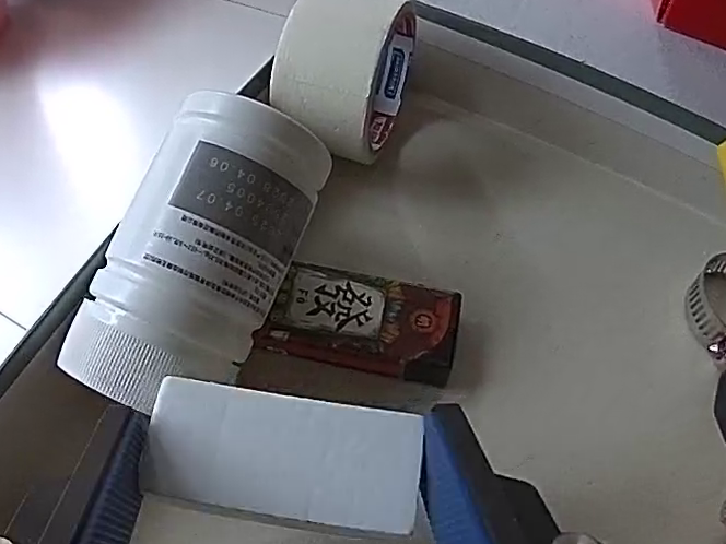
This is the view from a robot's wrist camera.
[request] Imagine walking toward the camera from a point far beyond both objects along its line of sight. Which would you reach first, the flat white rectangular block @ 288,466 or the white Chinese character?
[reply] The white Chinese character
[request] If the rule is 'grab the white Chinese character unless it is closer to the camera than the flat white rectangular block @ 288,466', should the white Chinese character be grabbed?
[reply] Yes
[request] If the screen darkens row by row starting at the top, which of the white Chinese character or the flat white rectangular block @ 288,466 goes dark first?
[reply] The white Chinese character
